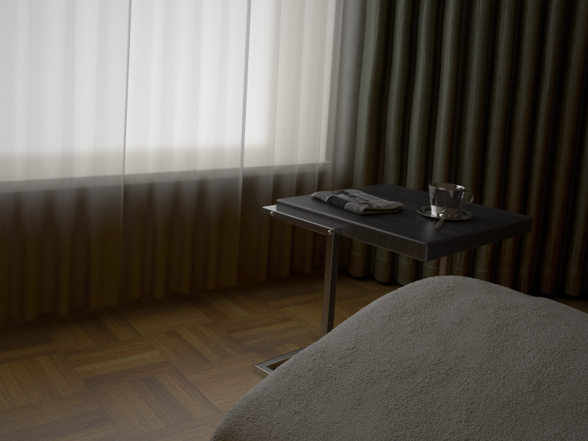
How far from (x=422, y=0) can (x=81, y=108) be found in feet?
4.41

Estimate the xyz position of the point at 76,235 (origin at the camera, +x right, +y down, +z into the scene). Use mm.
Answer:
(-720, 48, 2299)

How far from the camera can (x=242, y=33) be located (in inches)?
95.7

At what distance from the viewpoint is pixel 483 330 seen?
1188mm

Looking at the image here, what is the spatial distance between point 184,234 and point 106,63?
0.68 metres

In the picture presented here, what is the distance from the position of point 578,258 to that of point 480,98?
767 millimetres

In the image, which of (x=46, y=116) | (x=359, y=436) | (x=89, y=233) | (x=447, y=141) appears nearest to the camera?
(x=359, y=436)

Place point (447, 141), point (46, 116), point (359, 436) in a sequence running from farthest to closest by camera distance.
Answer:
point (447, 141) > point (46, 116) > point (359, 436)

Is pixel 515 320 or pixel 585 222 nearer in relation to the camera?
pixel 515 320

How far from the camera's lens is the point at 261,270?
272cm

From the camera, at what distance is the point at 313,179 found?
276 centimetres

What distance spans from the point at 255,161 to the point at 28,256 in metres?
0.89

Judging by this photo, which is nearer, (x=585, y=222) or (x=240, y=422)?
(x=240, y=422)

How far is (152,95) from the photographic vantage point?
2330mm

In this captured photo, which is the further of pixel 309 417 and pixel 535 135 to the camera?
pixel 535 135

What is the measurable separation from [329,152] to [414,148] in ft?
1.13

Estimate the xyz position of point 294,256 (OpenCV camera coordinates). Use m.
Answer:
(0.00, 0.14, 2.86)

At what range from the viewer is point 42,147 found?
2143 millimetres

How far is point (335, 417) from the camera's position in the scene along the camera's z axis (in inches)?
43.1

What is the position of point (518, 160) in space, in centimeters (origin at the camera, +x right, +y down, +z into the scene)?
(87, -23, 269)

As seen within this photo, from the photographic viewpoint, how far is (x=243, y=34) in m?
2.43

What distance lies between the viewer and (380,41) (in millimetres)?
2666

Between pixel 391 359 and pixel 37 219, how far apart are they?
4.64 ft
